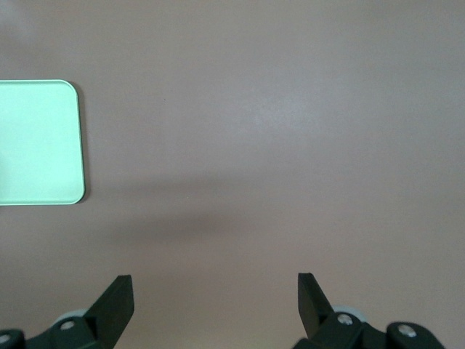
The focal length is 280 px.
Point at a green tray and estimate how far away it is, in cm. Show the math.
Pixel: (41, 152)
Edges: (42, 80), (42, 204)
Size in the image = 204 - 80 = 124 px
Physical size ≈ 26.9 cm
Distance from the camera = focal length × physical size / size in the image = 280 × 26.9 / 124 = 60.7 cm
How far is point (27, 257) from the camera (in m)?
0.640
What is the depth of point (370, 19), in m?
0.573
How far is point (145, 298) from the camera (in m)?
0.651
